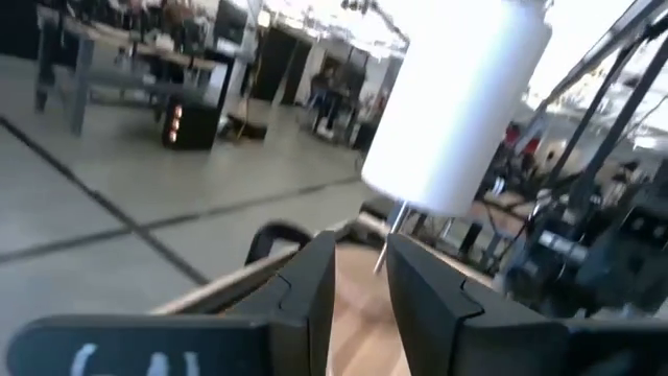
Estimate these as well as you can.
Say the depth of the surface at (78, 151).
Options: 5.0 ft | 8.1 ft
8.1 ft
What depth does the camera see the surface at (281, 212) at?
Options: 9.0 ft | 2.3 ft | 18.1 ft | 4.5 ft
9.0 ft
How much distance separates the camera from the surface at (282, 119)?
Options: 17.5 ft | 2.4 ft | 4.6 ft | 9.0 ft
17.5 ft
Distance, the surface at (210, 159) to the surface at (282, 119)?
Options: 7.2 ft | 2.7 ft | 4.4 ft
7.2 ft
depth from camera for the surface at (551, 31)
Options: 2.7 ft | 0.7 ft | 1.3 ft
1.3 ft
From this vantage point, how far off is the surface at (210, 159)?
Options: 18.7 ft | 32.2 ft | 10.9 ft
10.9 ft
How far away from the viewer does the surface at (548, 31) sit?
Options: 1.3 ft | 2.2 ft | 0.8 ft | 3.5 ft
1.3 ft
